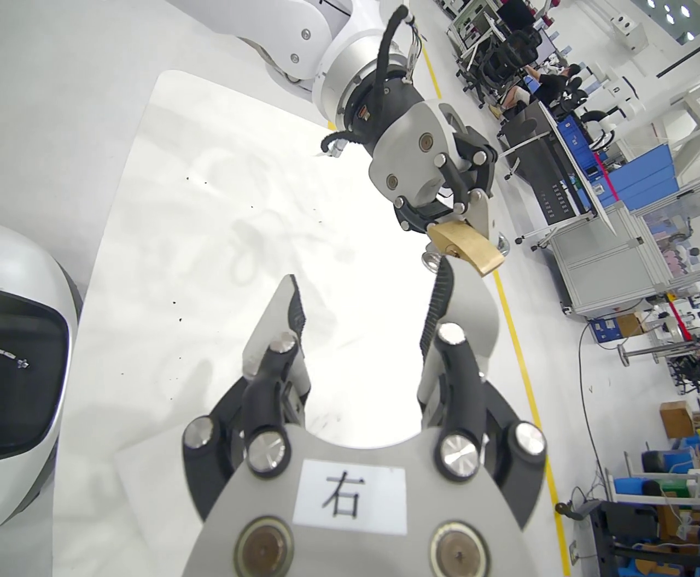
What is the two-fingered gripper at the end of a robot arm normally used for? Grasping and holding objects
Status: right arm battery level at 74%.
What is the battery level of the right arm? The right arm's battery level is 74%.
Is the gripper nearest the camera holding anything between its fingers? No, it is empty
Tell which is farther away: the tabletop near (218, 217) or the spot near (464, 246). tabletop
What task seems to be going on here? One robot gripper is holding a tan object near another open gripper, possibly to hand it over.
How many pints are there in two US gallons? 16 pints
